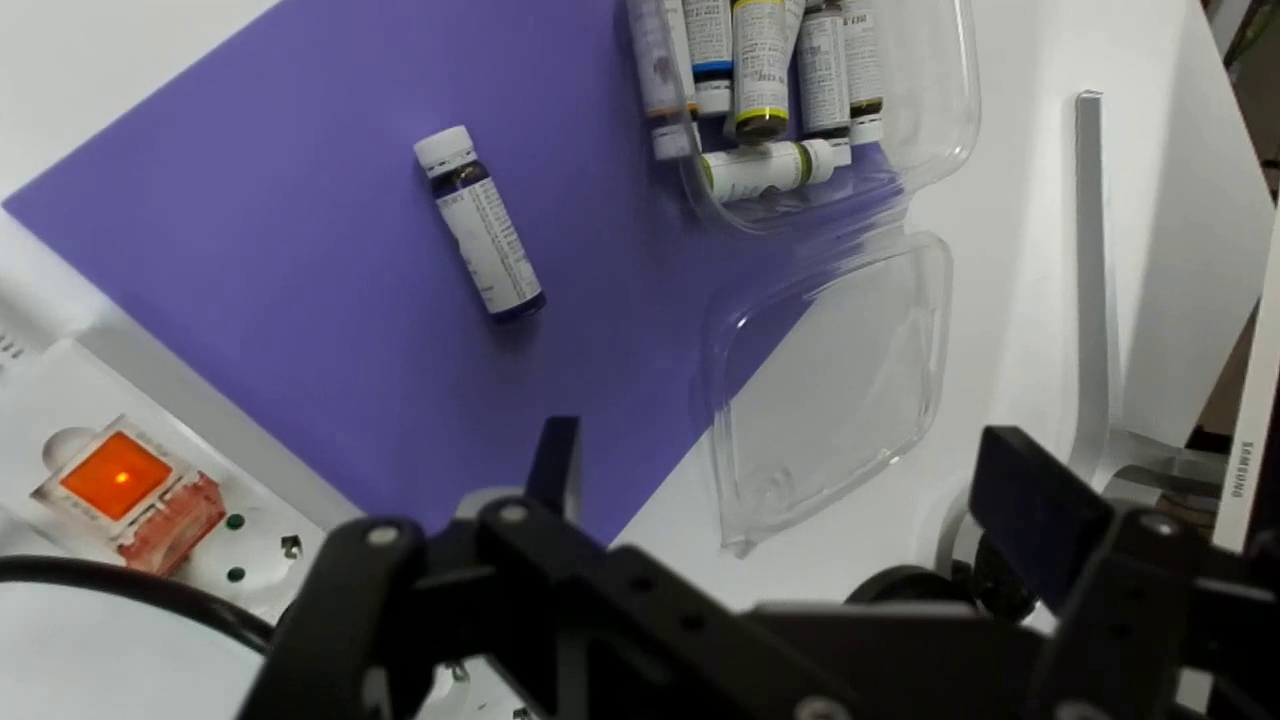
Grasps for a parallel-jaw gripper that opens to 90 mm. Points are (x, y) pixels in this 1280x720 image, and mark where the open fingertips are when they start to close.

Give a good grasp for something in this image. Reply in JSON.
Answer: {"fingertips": [[425, 252], [519, 210]]}

